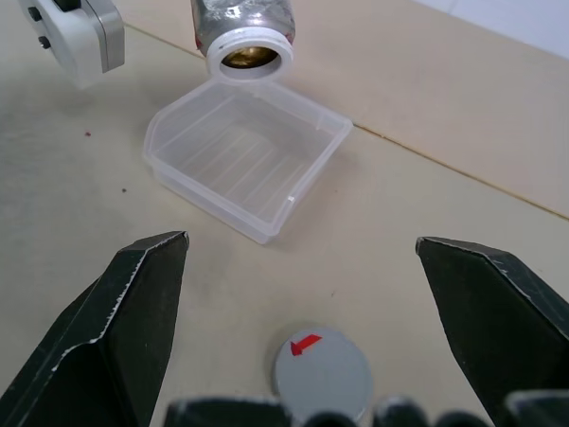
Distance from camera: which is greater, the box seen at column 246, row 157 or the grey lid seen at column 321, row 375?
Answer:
box
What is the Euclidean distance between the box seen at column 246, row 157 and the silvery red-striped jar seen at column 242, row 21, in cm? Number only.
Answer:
10.0
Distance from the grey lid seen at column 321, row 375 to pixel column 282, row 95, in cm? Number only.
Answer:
22.4
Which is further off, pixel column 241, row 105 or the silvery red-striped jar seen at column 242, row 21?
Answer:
pixel column 241, row 105
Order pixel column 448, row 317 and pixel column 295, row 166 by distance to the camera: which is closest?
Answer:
pixel column 448, row 317
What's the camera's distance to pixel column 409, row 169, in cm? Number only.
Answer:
30.2
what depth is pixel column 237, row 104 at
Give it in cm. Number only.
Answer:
30.6
